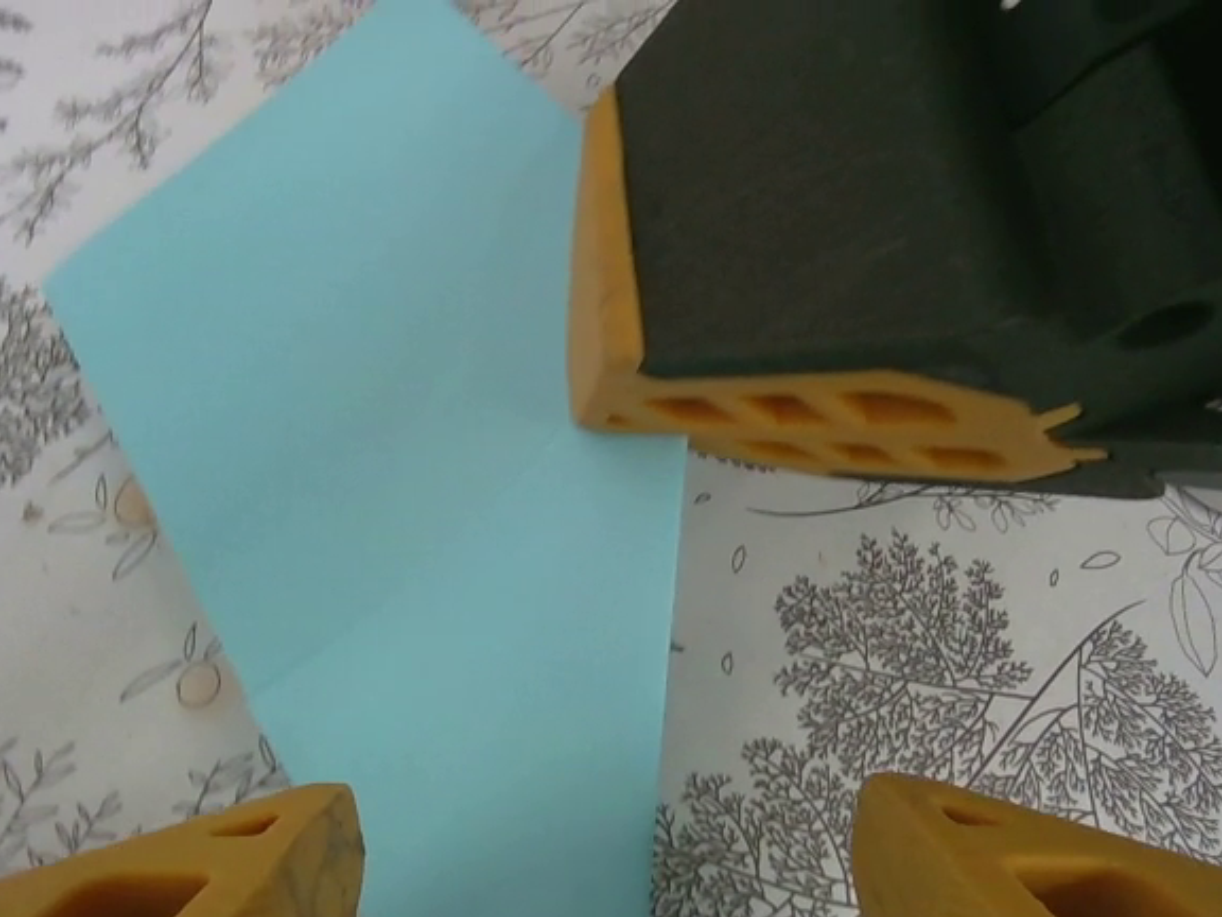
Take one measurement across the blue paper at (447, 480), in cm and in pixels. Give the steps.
True span ≈ 15.8 cm
Edges: (261, 108), (646, 879)
Apparent span = √((646 - 261)² + (879 - 108)²) = 862 px
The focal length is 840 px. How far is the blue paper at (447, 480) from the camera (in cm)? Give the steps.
Distance from the camera = focal length × true span / apparent span = 840 × 15.8 / 862 = 15.4 cm
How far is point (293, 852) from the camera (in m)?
0.08
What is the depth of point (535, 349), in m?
0.14
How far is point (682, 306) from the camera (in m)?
0.08
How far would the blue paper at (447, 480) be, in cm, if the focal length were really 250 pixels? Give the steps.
Distance from the camera = focal length × true span / apparent span = 250 × 15.8 / 862 = 4.6 cm
